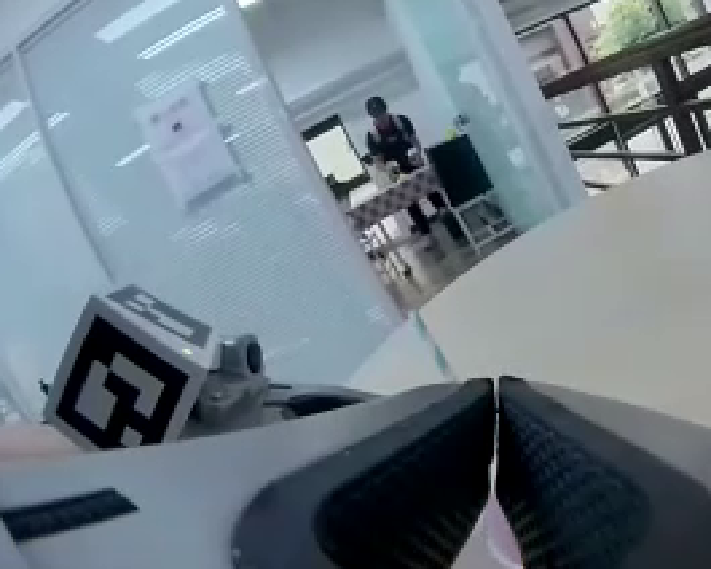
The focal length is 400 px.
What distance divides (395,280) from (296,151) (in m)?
2.131

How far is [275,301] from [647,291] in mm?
1665

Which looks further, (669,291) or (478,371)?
(478,371)

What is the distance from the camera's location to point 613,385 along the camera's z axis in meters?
0.310

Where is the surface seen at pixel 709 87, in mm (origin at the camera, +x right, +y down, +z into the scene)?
(4942, -2635, 3772)

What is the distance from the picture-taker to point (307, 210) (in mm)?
1748

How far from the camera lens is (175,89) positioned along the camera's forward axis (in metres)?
1.634

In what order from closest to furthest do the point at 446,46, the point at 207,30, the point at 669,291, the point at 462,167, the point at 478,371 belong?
the point at 669,291
the point at 478,371
the point at 207,30
the point at 446,46
the point at 462,167

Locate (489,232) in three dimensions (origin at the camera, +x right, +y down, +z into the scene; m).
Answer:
(1.066, -0.399, 3.154)

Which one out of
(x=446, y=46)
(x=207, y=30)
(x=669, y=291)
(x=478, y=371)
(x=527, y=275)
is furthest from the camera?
(x=446, y=46)

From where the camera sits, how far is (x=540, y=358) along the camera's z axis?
409mm

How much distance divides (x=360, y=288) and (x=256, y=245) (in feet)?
1.579

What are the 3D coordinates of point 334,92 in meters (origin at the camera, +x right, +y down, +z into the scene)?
(-0.292, -1.835, 3.776)

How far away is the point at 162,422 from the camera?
0.625ft

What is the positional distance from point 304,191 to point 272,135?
268 mm

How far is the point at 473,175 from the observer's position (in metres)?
2.636

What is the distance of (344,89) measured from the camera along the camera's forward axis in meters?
3.793

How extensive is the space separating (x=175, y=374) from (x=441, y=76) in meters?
2.458

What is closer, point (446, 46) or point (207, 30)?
point (207, 30)

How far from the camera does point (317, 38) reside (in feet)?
11.838

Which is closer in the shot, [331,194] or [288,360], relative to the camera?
[331,194]

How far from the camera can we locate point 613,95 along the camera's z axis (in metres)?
3.909

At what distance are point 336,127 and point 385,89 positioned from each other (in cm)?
78.9
